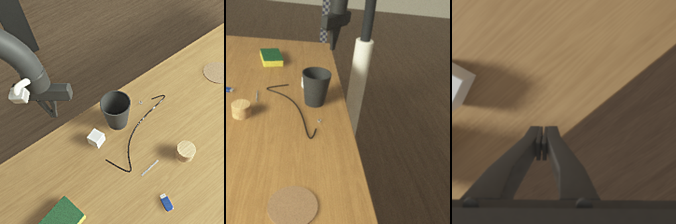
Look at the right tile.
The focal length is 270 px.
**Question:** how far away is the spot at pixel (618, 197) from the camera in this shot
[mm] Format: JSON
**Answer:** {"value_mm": 1120}

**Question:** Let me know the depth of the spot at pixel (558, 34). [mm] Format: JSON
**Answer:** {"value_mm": 261}

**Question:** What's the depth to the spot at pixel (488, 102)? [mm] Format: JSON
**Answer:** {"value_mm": 279}

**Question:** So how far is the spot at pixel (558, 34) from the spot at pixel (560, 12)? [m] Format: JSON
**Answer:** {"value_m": 0.021}

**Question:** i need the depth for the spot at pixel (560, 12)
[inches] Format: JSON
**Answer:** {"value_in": 10.1}

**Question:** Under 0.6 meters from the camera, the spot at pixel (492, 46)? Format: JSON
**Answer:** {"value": true}

